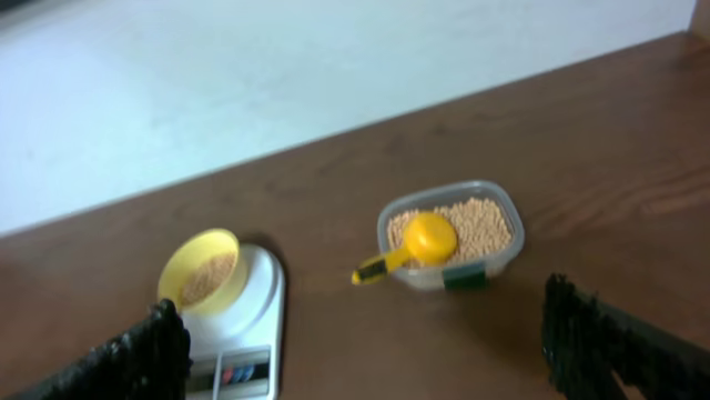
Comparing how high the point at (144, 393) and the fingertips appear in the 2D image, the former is lower.
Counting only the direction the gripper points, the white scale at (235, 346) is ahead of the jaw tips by 0.26 m.
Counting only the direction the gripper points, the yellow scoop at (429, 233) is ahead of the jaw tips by 0.29 m.
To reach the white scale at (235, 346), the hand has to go left.
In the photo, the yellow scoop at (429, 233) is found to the right of the gripper.
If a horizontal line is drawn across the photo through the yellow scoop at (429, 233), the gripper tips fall below it.
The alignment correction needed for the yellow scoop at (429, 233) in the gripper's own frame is 0.09 m to the right and 0.14 m down.
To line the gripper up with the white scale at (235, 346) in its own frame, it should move 0.15 m to the left and 0.29 m down.
